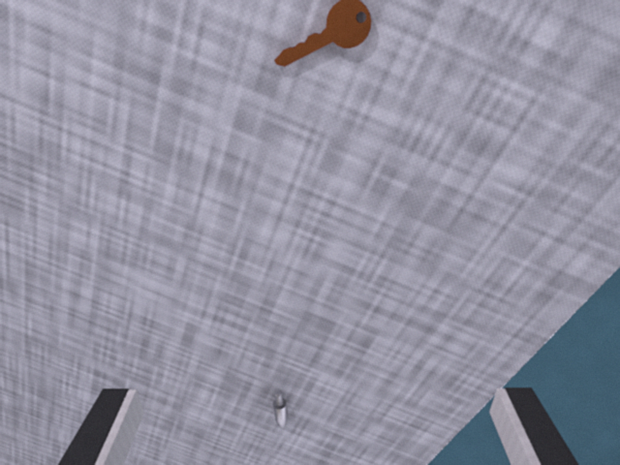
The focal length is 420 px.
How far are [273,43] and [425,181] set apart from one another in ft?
0.304

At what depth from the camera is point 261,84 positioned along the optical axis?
0.187 metres

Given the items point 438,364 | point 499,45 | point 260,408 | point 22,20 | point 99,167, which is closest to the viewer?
point 499,45

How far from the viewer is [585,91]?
16.8 cm

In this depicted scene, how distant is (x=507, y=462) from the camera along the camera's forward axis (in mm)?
1213

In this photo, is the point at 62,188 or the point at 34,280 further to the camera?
the point at 34,280

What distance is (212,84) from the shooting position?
0.625 feet

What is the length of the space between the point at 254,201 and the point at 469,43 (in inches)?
4.79

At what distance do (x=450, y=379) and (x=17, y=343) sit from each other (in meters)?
0.306

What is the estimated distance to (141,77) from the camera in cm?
19.4

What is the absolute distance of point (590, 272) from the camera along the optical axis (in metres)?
0.207

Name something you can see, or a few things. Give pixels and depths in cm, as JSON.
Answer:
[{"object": "key", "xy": [334, 32], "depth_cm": 16.9}, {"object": "plug", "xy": [280, 409], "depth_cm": 28.1}]

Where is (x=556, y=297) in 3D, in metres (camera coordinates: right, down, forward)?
(0.129, 0.034, 0.217)

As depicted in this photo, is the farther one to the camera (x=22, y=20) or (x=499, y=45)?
(x=22, y=20)

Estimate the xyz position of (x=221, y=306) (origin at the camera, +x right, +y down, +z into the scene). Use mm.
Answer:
(-55, 46, 256)

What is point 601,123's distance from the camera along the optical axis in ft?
0.568

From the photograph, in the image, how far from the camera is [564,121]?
175mm

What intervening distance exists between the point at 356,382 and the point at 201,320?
0.356 feet
